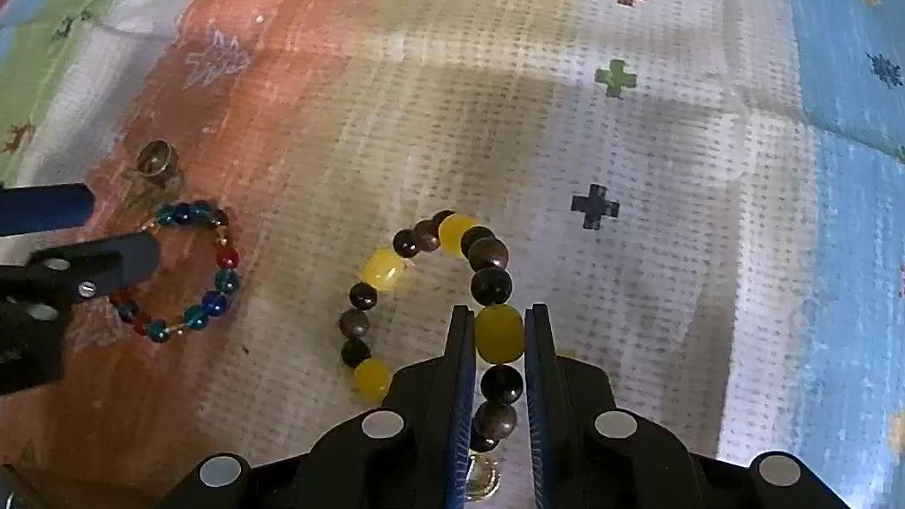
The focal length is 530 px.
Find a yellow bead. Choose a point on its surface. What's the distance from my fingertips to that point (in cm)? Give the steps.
Where the fingertips would meet: at (512, 345), depth ≈ 12.9 cm
Yellow bead: at (497, 321), depth ≈ 11.7 cm
Forward = object depth − fingertip depth = 11.7 − 12.9 = -1.2 cm
Right of the fingertips ≈ -0.3 cm
Down from the fingertips ≈ -0.9 cm
Total distance = √(forward² + right² + down²) = √((-1.2)² + (-0.3)² + (-0.9)²) = 1.5 cm
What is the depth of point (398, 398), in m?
0.09
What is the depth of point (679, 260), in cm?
17.0
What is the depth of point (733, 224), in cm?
17.5
